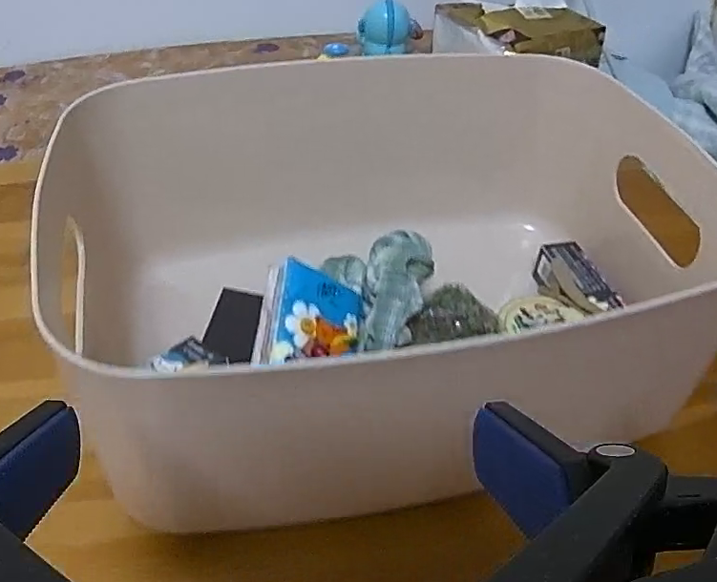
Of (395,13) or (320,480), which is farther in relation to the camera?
(395,13)

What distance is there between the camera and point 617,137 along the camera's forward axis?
37.8 cm

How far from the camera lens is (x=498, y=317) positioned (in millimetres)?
362

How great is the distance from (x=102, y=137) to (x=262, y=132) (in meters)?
0.09

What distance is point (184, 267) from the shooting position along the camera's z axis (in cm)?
40.1

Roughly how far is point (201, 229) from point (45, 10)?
371 millimetres

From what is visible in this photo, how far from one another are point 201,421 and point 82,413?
4.5cm

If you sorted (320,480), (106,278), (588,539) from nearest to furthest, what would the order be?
1. (588,539)
2. (320,480)
3. (106,278)

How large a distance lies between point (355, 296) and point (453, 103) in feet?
0.44

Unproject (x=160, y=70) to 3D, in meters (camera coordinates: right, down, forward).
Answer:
(-0.180, -0.203, 0.615)

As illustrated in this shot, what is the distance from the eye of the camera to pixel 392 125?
39.1 cm

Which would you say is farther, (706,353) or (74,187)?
(74,187)

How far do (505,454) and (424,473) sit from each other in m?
0.14

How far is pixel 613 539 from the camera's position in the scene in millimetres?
80

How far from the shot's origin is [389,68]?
369 millimetres

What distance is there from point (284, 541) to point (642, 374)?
0.526 ft

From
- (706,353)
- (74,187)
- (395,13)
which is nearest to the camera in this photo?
(706,353)

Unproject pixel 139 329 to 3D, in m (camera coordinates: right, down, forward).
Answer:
(-0.116, 0.021, 0.367)

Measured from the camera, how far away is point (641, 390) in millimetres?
276

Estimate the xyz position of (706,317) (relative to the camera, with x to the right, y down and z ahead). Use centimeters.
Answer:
(13.5, 1.2, 25.2)

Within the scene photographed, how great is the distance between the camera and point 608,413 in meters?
0.28

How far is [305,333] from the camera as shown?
0.30 m

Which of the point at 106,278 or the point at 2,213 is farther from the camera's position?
the point at 2,213
